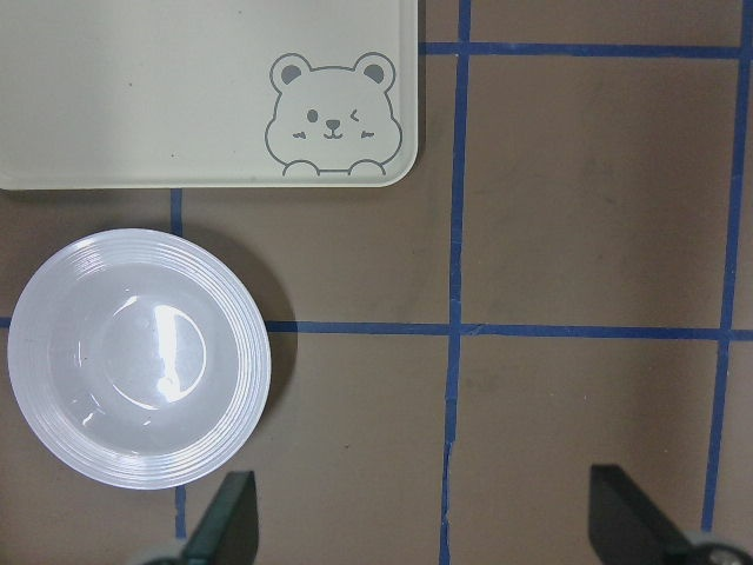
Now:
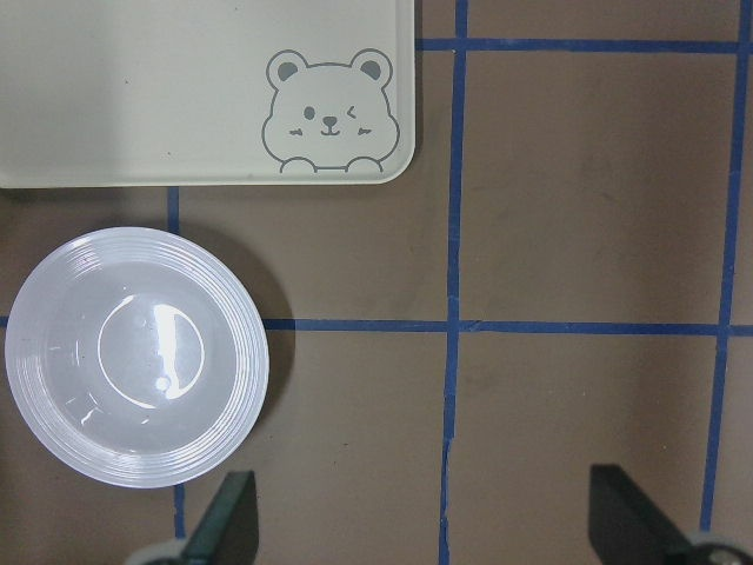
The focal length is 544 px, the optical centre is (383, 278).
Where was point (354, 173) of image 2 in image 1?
[357, 176]
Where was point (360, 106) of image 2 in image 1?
[363, 109]
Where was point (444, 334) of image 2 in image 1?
[445, 338]
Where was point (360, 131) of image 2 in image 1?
[363, 134]
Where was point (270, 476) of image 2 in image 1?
[271, 478]
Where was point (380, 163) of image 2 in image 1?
[383, 166]
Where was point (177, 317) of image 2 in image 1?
[178, 318]
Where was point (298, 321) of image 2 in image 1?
[300, 324]
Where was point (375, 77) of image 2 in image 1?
[378, 80]
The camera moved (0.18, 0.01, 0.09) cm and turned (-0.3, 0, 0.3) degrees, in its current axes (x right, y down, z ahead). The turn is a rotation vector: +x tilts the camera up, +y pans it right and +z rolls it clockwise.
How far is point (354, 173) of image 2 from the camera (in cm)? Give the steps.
Same point in image 1: (357, 176)
Lens distortion: small
Without the rotation = (357, 176) rotated by (0.3, 0, -0.3) degrees = (356, 173)
Disparity in x = 356 - 354 = 2 px, too small to triangulate
Depth ~ 46.6 cm
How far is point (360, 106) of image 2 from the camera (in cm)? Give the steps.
Same point in image 1: (363, 109)
Lens distortion: small
Without the rotation = (363, 109) rotated by (0.3, 0, -0.3) degrees = (362, 106)
Disparity in x = 362 - 360 = 2 px, too small to triangulate
Depth ~ 45.9 cm
